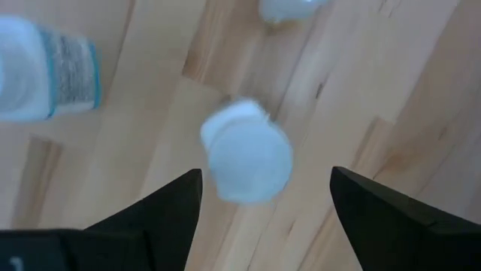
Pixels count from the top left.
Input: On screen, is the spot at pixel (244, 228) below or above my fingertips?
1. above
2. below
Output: 2.
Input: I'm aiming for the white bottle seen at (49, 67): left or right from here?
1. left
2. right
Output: 1.
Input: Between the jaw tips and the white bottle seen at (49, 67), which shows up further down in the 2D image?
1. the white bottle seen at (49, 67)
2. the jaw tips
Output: 2.
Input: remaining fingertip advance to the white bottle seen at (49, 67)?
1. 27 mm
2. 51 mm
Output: 1.
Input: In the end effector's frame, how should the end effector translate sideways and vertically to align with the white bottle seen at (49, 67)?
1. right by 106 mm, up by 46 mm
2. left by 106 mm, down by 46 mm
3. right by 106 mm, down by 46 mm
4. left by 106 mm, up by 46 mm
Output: 4.
